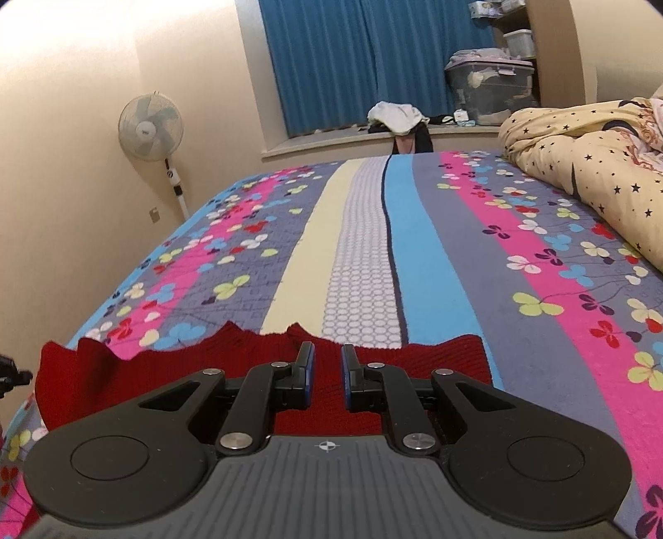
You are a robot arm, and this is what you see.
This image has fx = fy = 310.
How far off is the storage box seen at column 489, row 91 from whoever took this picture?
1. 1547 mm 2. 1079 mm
1

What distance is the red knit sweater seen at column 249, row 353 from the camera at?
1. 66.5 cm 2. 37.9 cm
2

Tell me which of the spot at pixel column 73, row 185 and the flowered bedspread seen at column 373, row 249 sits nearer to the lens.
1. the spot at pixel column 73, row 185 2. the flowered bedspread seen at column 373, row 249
2

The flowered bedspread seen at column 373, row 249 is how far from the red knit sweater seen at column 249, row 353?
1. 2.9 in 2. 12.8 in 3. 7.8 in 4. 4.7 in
2

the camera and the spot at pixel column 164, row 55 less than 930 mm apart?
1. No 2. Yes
1

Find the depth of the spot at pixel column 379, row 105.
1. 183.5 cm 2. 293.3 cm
1

